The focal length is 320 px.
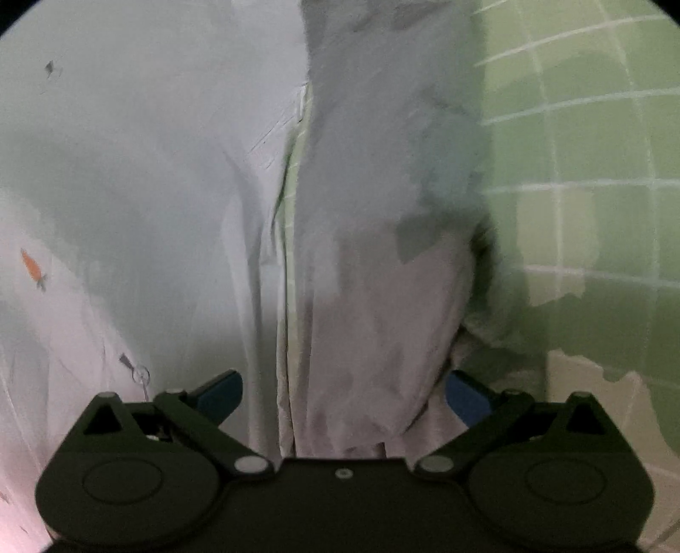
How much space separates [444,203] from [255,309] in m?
0.346

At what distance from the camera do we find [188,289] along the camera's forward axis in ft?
1.269

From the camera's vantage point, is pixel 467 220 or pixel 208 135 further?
pixel 208 135

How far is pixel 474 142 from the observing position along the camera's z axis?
0.446 ft

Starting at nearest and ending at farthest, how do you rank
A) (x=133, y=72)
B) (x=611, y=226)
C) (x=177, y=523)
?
(x=177, y=523)
(x=611, y=226)
(x=133, y=72)

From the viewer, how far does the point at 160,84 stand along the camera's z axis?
30.1 centimetres

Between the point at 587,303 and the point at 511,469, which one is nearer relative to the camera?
the point at 511,469

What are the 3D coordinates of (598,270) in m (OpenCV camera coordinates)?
(0.096, -0.010, 0.093)

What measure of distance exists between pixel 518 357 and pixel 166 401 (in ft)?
0.463

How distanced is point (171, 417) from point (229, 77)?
1.438 feet

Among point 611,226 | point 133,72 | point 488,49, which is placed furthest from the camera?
point 133,72

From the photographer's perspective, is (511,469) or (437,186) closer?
(511,469)

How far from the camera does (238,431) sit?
477 mm

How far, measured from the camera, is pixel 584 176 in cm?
9.1

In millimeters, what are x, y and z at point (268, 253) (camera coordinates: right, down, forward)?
(-109, -61, 429)

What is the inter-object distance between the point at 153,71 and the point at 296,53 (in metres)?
0.200

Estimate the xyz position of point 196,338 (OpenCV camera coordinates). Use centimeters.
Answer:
(-21.0, 5.7, 40.4)

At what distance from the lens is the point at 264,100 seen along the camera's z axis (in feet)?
1.165

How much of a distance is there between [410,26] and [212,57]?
0.317 m

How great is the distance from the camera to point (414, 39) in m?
0.153

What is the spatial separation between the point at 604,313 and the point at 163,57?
52.3 centimetres

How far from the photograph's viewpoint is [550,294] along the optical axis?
114 mm

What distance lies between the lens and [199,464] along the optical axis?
5.2 cm
